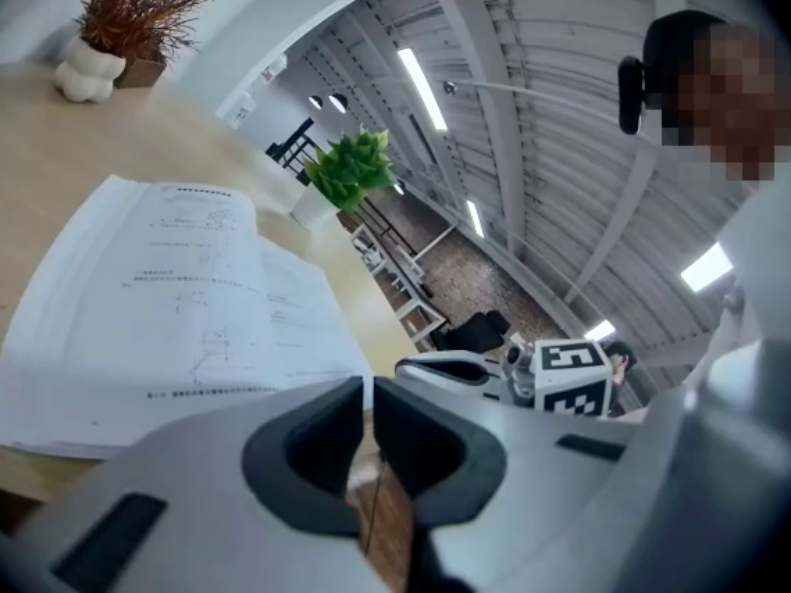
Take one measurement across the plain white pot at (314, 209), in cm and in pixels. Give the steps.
True size: about 8.3 cm
Opposite edges: (300, 199), (324, 222)
Size in pixels = sqrt((324 - 300)^2 + (222 - 199)^2) = 33 px
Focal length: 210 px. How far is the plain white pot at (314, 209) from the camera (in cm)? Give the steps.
Distance from the camera = focal length * true size / size in pixels = 210 * 8.3 / 33 = 52.8 cm
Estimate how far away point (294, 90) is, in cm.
360.1
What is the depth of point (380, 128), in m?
4.32
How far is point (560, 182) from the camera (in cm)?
197.8
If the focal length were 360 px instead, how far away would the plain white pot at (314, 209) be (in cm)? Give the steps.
Distance from the camera = focal length * true size / size in pixels = 360 * 8.3 / 33 = 90.5 cm
